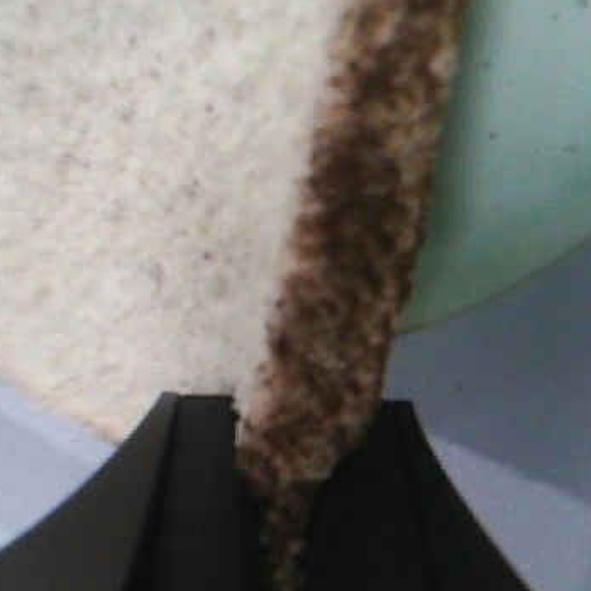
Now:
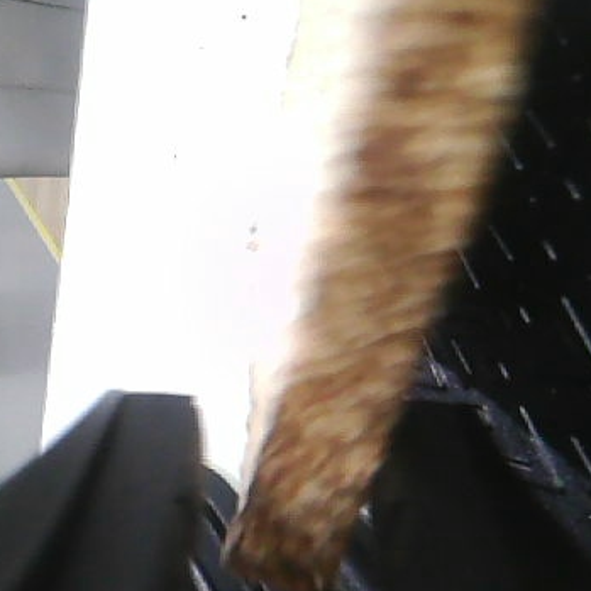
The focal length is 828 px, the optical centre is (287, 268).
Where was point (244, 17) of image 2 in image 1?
out of view
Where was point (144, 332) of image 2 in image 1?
out of view
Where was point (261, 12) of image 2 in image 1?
out of view
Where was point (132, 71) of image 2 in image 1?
out of view
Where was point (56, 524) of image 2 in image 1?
on the gripper
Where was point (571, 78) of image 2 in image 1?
out of view
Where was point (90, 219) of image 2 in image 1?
out of view
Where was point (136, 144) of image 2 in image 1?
out of view
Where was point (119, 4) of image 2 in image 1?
out of view
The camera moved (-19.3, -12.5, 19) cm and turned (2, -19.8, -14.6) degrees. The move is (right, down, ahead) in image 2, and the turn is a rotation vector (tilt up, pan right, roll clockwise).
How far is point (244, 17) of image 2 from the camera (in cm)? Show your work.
Same point in image 1: out of view, so can't triangulate
Estimated depth ≈ 35.4 cm
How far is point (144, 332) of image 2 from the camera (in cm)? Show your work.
Same point in image 1: out of view, so can't triangulate
Estimated depth ≈ 45.7 cm
